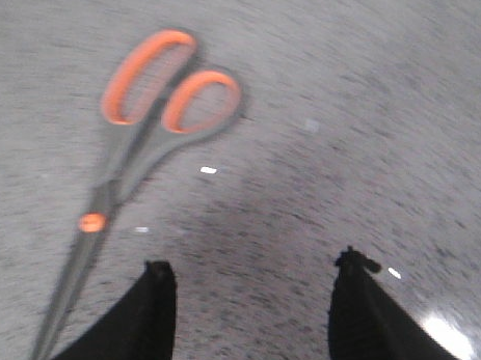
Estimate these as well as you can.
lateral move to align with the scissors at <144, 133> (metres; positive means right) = -0.06
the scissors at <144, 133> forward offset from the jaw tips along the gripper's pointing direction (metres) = 0.18
